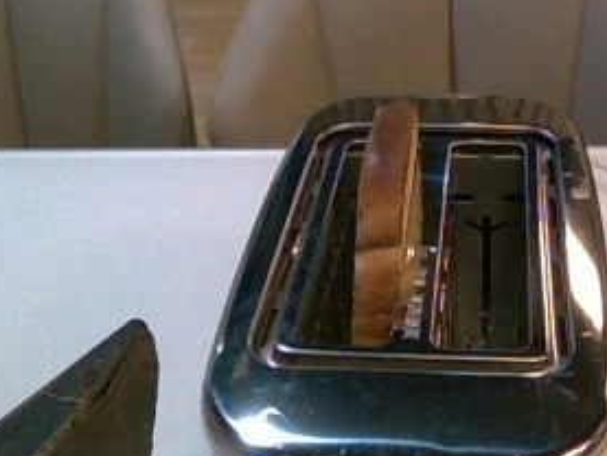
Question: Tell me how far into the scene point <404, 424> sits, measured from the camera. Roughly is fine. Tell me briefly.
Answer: The range from the camera to point <404, 424> is 29 cm.

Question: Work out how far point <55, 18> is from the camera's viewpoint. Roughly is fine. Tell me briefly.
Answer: The depth at point <55, 18> is 98 cm.

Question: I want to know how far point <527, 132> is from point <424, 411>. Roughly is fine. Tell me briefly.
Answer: The estimated distance from point <424, 411> to point <527, 132> is 19 cm.

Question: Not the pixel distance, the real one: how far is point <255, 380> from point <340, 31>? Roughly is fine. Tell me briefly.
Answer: The distance separating point <255, 380> and point <340, 31> is roughly 64 cm.

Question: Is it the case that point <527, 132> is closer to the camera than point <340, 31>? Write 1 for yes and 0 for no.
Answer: 1

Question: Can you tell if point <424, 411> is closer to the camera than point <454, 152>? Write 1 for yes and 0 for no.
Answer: 1

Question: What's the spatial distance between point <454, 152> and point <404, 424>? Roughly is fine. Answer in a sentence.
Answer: The vector from point <454, 152> to point <404, 424> has a length of 18 cm.

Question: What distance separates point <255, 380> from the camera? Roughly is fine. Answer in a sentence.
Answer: From the look of it, point <255, 380> is 32 cm from the camera.

